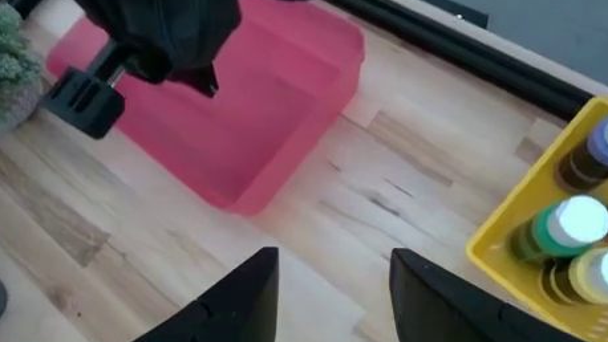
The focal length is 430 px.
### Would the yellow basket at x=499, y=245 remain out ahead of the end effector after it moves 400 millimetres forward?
No.

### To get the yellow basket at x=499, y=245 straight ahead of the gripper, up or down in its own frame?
Move the gripper down.

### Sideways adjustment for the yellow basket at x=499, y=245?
14.6 centimetres to the right, approximately.

